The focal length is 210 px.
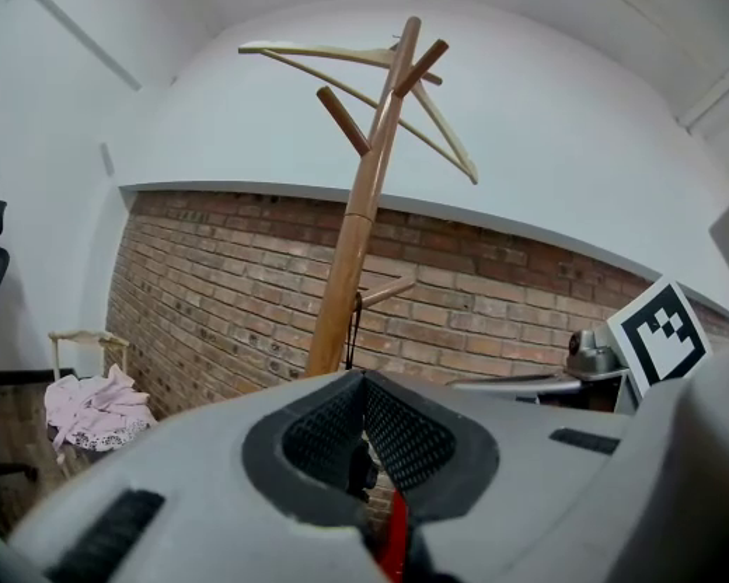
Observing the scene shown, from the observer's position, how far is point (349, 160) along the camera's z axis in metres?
0.540

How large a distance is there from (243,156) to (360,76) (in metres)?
0.546

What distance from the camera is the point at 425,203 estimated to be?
52.1cm

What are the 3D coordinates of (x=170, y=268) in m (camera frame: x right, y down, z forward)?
(-0.916, -0.086, 0.784)

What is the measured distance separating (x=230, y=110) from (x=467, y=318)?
126.4cm

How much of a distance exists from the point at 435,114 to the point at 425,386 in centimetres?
40.3

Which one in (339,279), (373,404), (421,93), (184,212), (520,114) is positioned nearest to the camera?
(373,404)

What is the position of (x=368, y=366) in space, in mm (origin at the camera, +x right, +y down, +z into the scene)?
(11, 230, 636)

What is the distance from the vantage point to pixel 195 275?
2.474 ft

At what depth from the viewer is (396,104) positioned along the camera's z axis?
20.8 cm

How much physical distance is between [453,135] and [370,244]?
0.408 meters

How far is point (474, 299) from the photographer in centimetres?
60.6

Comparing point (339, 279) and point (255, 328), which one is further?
point (255, 328)

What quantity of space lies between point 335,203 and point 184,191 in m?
0.862

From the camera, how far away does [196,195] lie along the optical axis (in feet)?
2.606

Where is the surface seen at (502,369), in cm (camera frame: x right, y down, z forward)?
(42.3, 24.8, 57.9)

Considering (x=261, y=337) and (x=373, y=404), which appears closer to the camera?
(x=373, y=404)

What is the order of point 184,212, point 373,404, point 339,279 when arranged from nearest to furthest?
point 373,404 < point 339,279 < point 184,212

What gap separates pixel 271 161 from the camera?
0.578 meters

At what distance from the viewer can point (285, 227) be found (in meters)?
0.708

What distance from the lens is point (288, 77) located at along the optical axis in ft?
1.998

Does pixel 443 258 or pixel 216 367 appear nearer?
pixel 443 258

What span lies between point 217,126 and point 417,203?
91.6 cm
